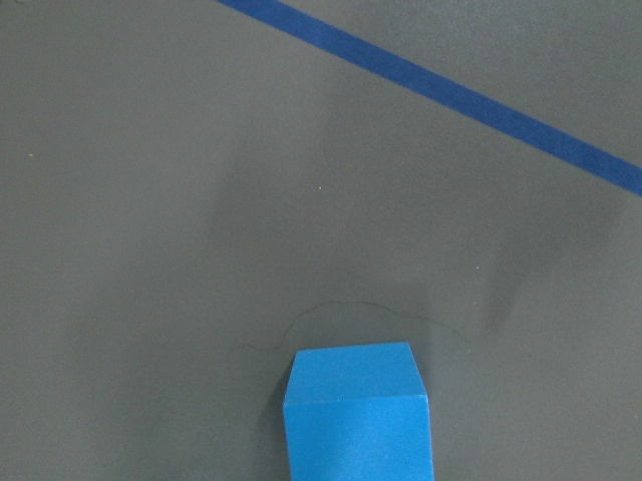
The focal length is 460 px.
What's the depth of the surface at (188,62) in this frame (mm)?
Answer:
That's 195 mm.
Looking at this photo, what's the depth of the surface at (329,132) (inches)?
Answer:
Its depth is about 7.7 in.
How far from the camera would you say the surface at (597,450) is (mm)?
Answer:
The depth is 212 mm.
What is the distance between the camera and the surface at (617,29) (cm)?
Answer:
It's roughly 18.4 cm from the lens.
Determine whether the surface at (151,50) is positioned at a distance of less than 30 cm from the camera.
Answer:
Yes
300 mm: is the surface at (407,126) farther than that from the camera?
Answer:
No
